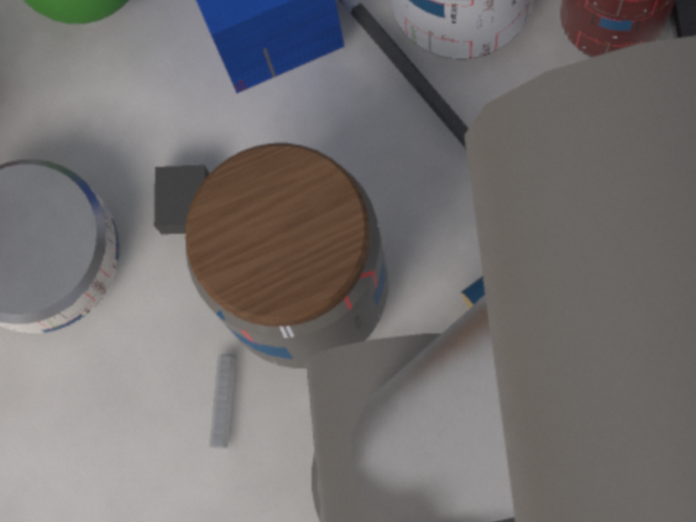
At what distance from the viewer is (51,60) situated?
0.715m

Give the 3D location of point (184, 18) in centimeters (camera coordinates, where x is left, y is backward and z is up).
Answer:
(8.7, -71.5, 13.0)

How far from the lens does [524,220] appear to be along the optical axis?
24.9 cm

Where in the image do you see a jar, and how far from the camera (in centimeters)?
(287, 252), 56.3 centimeters

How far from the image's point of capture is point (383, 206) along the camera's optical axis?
683 millimetres

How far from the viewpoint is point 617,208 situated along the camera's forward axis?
235 mm

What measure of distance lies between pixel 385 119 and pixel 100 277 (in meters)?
0.167

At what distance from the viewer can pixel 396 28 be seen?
2.311 ft

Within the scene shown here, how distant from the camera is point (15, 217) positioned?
0.659 metres

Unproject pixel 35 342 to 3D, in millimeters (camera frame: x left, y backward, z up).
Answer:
(160, -680, -42)

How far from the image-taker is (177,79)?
707 mm

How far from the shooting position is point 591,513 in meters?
0.231
